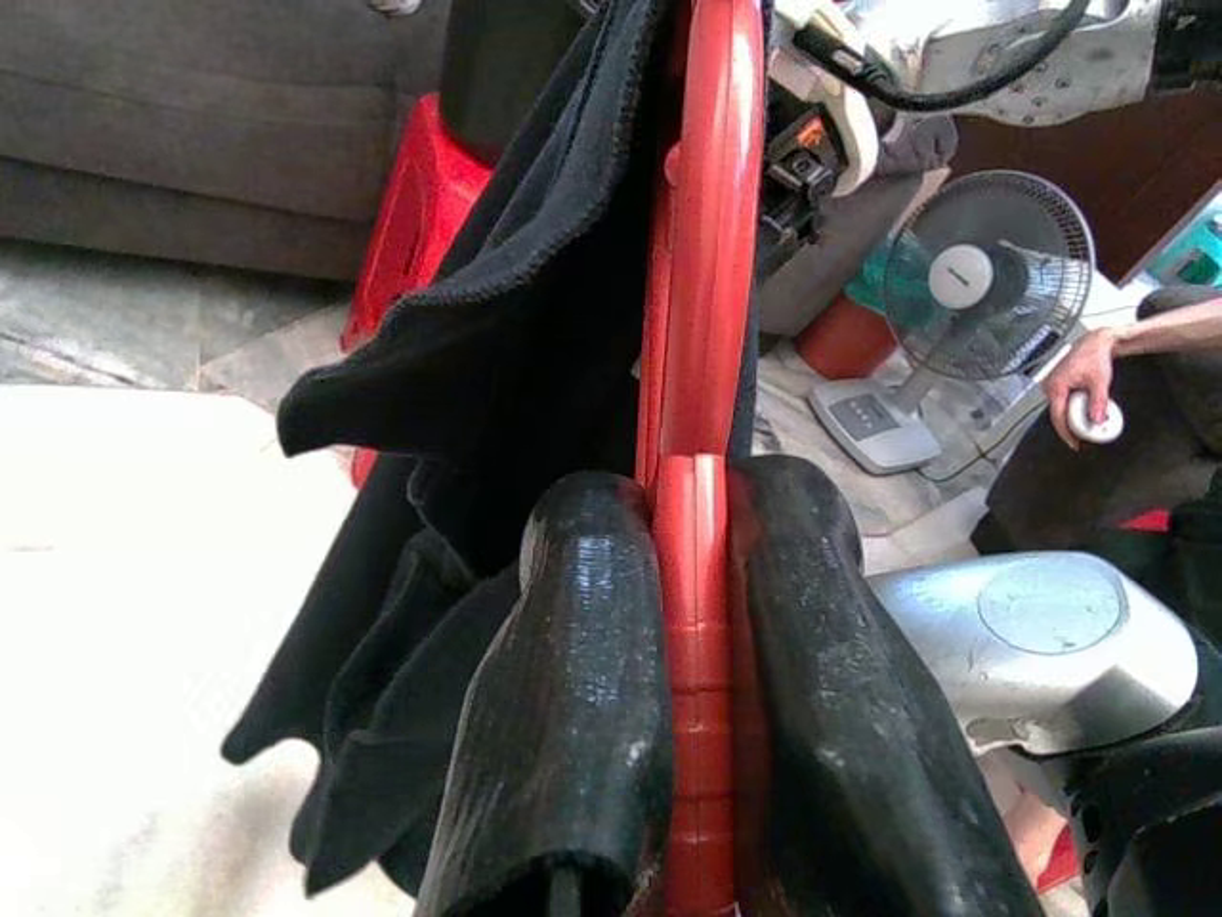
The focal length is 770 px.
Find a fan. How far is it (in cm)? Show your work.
Location: (965, 287)
Edge pixels: (832, 435), (1068, 199)
Span in the image = sqrt((1068 - 832)^2 + (435 - 199)^2) = 334 px
Real span ≈ 59.1 cm
Distance = focal length * real span / span in the image = 770 * 59.1 / 334 = 136.2 cm
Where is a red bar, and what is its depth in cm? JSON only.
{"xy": [703, 249], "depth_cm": 8.5}
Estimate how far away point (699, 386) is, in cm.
8.4
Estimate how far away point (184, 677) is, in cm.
78.1
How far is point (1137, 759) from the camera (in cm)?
29.7
